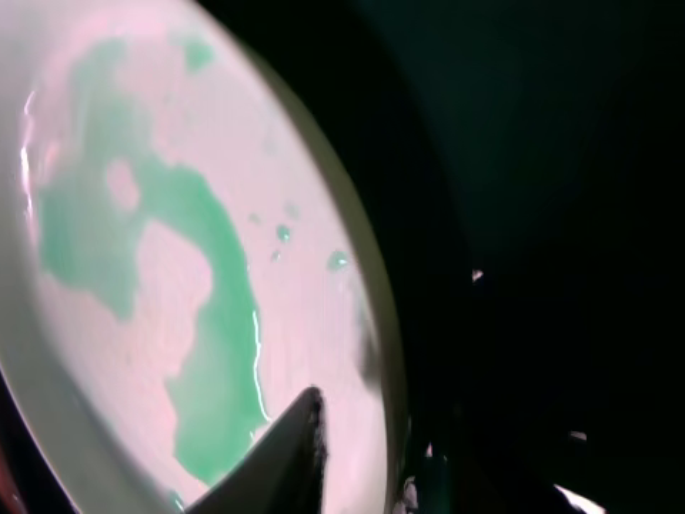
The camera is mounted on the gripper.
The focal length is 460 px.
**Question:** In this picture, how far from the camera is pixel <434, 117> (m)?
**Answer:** 0.082

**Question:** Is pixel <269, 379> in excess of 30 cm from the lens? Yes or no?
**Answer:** No

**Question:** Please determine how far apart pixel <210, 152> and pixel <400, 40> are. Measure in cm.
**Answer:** 5.7

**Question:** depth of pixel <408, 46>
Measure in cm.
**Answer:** 8.2

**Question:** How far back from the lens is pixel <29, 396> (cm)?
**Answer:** 19.7

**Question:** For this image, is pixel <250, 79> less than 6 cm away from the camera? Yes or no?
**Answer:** No

